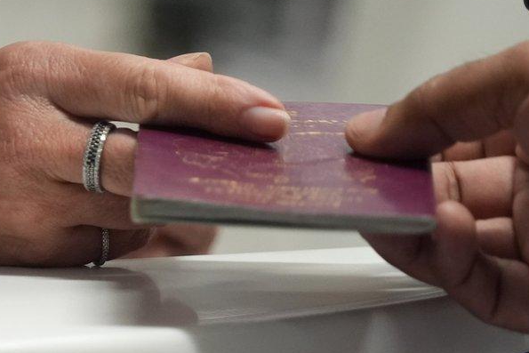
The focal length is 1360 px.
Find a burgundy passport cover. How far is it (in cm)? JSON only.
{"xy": [282, 178], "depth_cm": 41.2}
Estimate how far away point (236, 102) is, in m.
0.462
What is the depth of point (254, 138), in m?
0.464
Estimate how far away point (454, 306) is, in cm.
44.7
